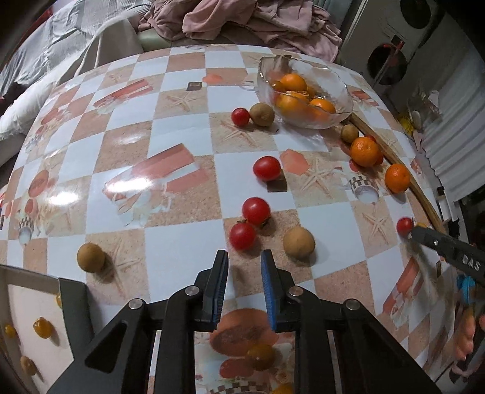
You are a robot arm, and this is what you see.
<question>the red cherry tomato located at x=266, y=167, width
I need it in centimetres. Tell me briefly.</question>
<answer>Probably around 2.4 centimeters.</answer>
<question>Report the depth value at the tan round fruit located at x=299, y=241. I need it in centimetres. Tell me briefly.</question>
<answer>About 13.2 centimeters from the camera.</answer>
